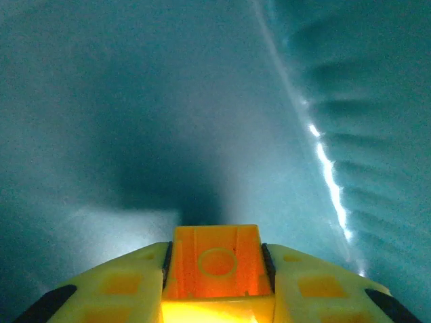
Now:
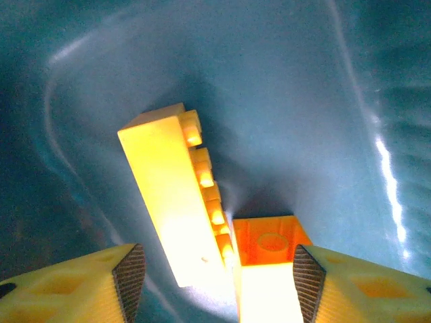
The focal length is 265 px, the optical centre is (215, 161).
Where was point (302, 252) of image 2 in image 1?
on the gripper
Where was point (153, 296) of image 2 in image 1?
out of view
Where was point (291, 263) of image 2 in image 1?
moved
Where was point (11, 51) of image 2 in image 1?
out of view
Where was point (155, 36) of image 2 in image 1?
out of view
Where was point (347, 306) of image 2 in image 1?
on the gripper
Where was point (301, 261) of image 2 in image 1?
on the gripper
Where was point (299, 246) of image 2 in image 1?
on the gripper
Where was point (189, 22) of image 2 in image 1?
out of view
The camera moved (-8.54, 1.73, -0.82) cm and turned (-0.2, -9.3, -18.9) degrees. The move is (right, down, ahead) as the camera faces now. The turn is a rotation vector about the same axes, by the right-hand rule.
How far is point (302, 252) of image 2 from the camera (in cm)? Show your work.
Match in image 1: it moves with the camera, so can't triangulate
Depth by eye ≈ 8.6 cm
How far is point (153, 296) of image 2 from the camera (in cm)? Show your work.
Match in image 1: out of view, so can't triangulate
Depth by eye ≈ 14.6 cm
